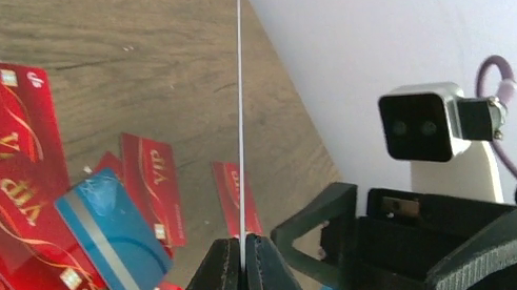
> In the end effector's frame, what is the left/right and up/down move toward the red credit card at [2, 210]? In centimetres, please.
left: 12.6 cm / down: 6.7 cm
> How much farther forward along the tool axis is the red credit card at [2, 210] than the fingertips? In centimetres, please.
10.2 cm
